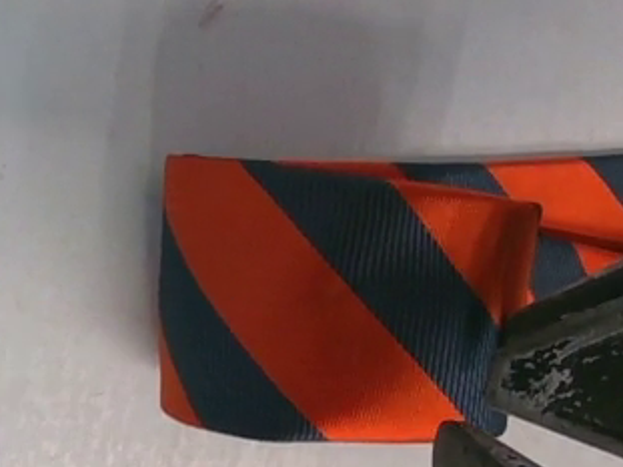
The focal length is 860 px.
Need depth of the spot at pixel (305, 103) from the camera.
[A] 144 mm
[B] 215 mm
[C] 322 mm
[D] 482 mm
[B] 215 mm

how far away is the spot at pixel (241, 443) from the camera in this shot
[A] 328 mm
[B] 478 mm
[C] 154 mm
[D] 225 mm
[D] 225 mm

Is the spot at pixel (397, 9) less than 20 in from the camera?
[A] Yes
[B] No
[A] Yes

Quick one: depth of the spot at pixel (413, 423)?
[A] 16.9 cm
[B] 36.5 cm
[A] 16.9 cm

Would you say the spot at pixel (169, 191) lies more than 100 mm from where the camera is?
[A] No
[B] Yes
[B] Yes

